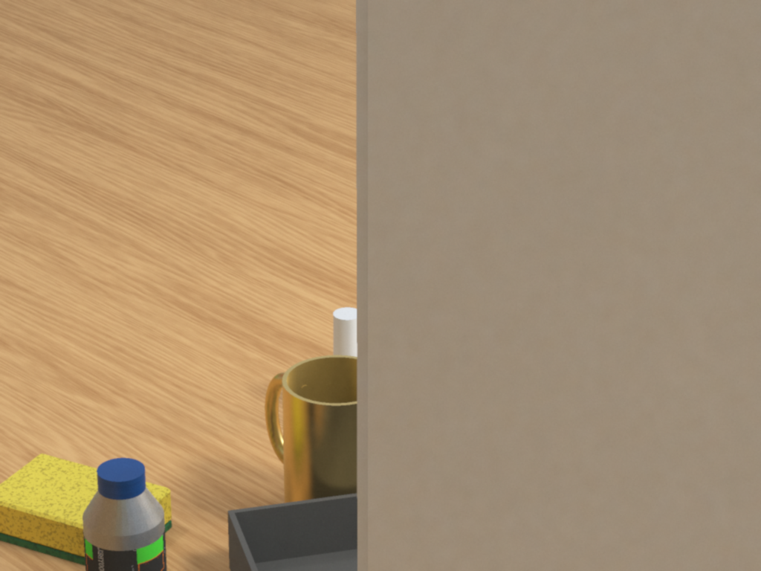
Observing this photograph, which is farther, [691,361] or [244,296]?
[244,296]

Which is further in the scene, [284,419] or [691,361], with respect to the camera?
[284,419]

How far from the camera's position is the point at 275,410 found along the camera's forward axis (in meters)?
1.563

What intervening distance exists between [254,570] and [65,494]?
6.95 inches

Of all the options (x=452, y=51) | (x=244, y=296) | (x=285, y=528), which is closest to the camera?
(x=452, y=51)

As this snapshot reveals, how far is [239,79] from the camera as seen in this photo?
235.5cm

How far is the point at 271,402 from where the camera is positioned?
1.559m

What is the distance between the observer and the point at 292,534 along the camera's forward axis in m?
1.489

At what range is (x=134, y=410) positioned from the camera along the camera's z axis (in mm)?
1691

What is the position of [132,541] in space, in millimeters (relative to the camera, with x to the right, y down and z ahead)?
(-154, 159, 1390)

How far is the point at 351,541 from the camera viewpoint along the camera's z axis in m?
1.504

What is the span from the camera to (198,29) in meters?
2.502

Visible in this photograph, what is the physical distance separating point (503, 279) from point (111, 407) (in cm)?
78.3

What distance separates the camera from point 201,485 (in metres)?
1.590

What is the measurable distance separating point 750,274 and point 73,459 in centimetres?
80.0

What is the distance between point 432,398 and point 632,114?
6.51 inches

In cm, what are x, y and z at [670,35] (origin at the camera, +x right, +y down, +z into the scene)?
(11.6, -10.0, 89.6)

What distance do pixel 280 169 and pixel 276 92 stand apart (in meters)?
0.210

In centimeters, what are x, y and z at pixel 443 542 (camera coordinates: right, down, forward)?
(2.9, 11.7, 102.5)

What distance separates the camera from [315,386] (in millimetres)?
1537

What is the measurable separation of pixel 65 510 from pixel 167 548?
7.4 centimetres

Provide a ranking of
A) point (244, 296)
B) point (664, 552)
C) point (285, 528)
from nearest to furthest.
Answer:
point (664, 552) < point (285, 528) < point (244, 296)
